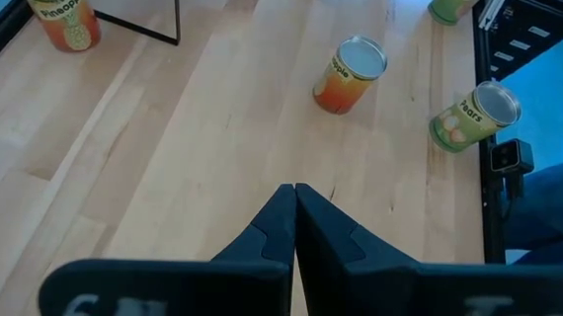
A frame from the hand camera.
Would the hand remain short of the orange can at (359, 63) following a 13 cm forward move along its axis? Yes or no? Yes.
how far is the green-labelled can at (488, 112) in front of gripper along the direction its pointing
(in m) ~0.313 m.
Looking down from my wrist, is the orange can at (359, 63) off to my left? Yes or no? No.
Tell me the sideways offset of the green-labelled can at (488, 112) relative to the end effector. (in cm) 29.0 cm right.
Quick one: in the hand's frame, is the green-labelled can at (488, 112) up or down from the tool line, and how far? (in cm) 5.1 cm down.
